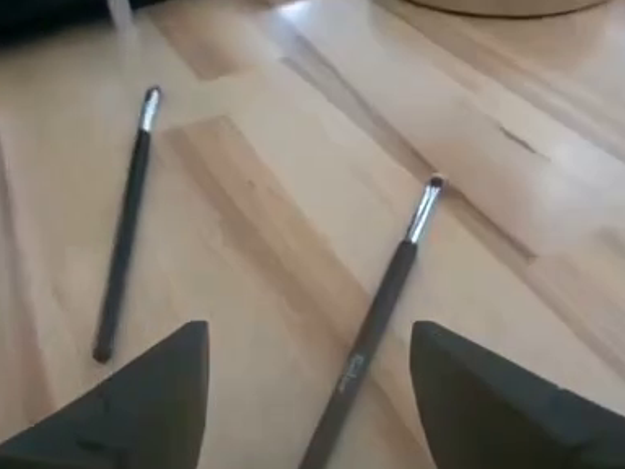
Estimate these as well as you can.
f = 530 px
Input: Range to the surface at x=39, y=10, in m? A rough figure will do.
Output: Somewhere near 0.26 m.
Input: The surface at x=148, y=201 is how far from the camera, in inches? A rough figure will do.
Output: Estimated at 7 in.
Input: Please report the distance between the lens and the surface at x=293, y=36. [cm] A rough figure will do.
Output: Looks like 28 cm.
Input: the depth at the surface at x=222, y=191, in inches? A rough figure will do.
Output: Depth: 8 in.
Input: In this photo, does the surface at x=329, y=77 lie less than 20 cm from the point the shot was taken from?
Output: no
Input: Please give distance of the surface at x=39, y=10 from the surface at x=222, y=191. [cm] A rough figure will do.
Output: Looks like 16 cm.
